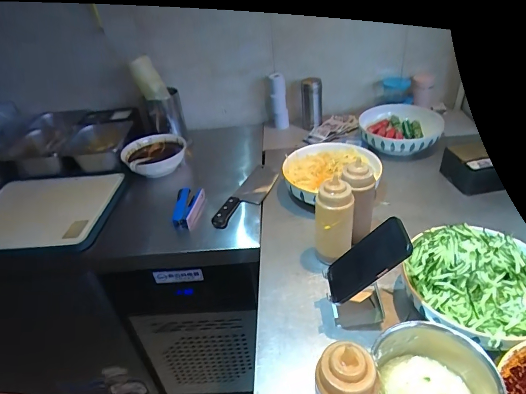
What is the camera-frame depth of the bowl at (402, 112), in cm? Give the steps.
Edges: (359, 128), (444, 128)
True span across the line of sight ≈ 24.7 cm
Apparent span = 444 - 359 = 85 px
Focal length ≈ 360 px
Distance = focal length · true span / apparent span = 360 · 24.7 / 85 = 104.6 cm
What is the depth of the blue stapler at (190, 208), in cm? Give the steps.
Edges: (198, 188), (188, 229)
True span across the line of sight ≈ 9.8 cm
Apparent span = √((198 - 188)² + (229 - 188)²) = 42 px
Distance = focal length · true span / apparent span = 360 · 9.8 / 42 = 84.0 cm
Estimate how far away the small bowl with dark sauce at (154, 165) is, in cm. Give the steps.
Edges: (120, 156), (184, 156)
True span across the line of sight ≈ 18.3 cm
Apparent span = 184 - 120 = 64 px
Distance = focal length · true span / apparent span = 360 · 18.3 / 64 = 102.9 cm
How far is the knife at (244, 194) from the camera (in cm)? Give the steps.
Edges: (272, 169), (219, 229)
True span across the line of sight ≈ 19.5 cm
Apparent span = √((272 - 219)² + (229 - 169)²) = 80 px
Distance = focal length · true span / apparent span = 360 · 19.5 / 80 = 87.8 cm
